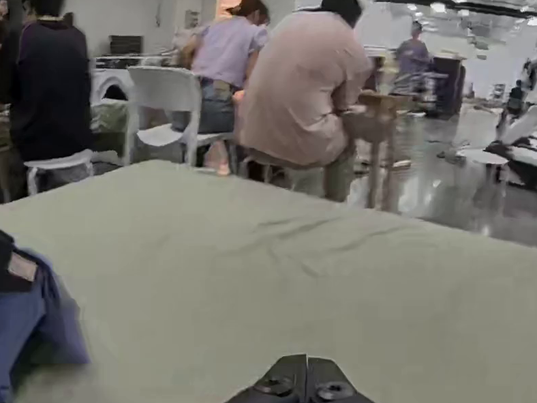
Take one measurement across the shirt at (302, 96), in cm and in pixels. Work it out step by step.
True size ≈ 59.3 cm
Edges: (281, 159), (330, 13)
Apparent size = sqrt((330 - 281)^2 + (159 - 13)^2) = 154 px
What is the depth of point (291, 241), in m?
0.797
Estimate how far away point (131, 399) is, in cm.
36.4
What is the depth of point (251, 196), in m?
1.042
